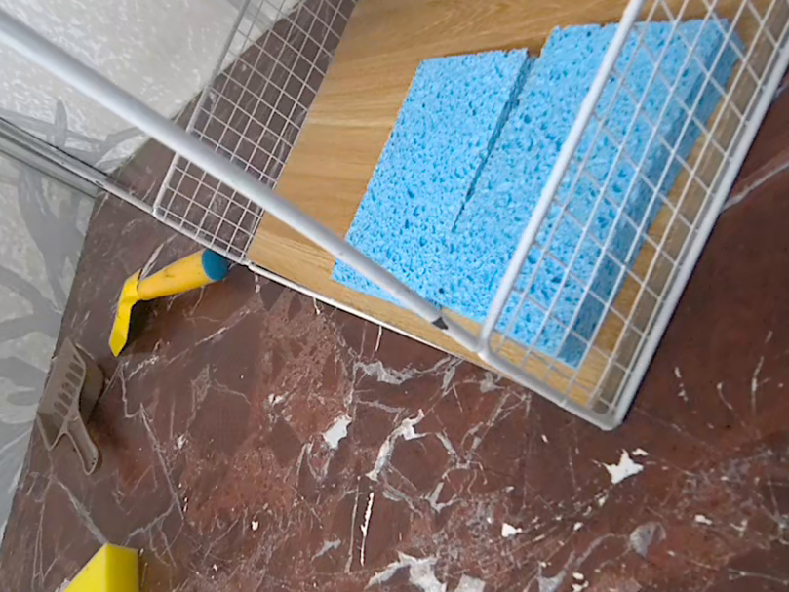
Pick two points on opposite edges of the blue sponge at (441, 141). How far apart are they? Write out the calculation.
Physical span ≈ 10.8 cm
Edges: (390, 272), (476, 54)
Span in pixels = sqrt((476 - 390)^2 + (272 - 54)^2) = 234 px
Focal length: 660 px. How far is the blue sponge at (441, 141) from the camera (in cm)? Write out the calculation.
Depth = focal length * physical span / span in pixels = 660 * 10.8 / 234 = 30.5 cm
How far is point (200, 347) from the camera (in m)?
0.512
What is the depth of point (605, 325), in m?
0.239
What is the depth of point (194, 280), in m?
0.512
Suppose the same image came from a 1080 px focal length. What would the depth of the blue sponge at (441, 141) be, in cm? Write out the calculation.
Depth = focal length * physical span / span in pixels = 1080 * 10.8 / 234 = 49.8 cm
